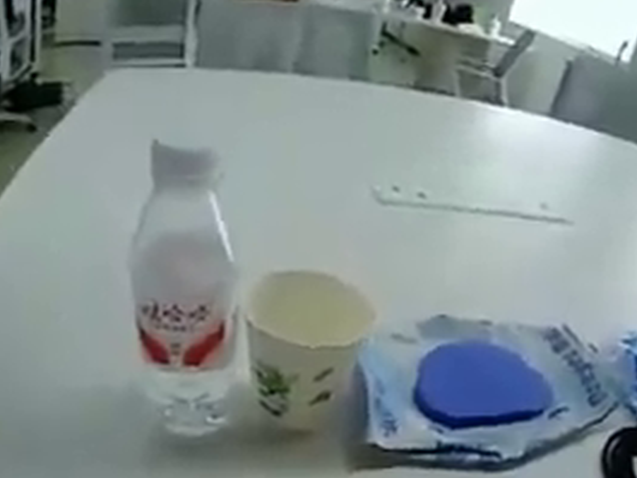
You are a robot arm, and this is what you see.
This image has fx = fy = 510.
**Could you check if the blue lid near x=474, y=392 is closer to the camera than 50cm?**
yes

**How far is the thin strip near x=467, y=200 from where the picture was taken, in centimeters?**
65.4

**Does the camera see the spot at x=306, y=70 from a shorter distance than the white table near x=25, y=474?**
no

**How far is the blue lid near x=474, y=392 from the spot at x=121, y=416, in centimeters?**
24.1

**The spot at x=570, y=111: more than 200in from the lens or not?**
no

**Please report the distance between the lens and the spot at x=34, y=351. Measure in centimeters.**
32.3

